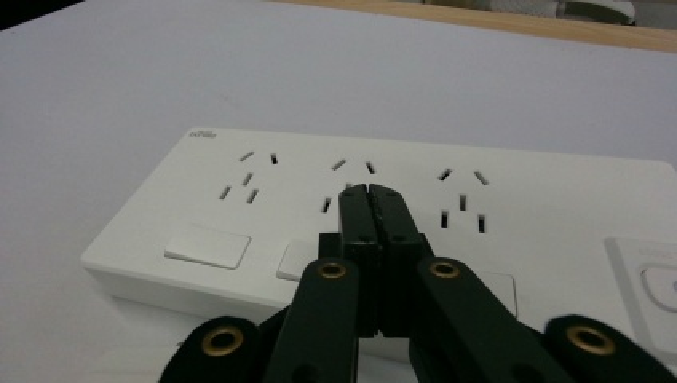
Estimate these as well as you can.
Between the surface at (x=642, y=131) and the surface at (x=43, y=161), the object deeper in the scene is the surface at (x=43, y=161).
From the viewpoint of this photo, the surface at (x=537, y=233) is 11.5 cm away.
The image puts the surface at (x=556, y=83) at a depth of 21.9 cm.
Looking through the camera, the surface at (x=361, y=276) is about 7.7 cm away.
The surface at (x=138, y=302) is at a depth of 13.8 cm.
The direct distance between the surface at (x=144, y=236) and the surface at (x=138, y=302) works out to 2.9 cm.
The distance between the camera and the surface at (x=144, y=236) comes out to 13.1 cm.
